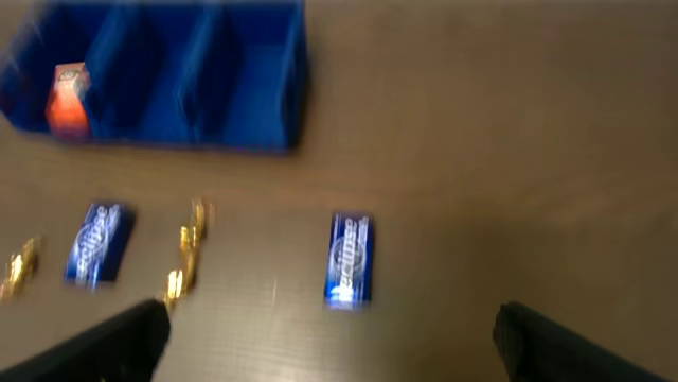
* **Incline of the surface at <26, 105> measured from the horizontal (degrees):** 81 deg
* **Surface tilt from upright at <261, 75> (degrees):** 88 deg
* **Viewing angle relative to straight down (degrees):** 25 deg
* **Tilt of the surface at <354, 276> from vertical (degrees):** 85 deg
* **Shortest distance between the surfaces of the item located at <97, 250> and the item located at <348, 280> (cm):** 20.0 centimetres
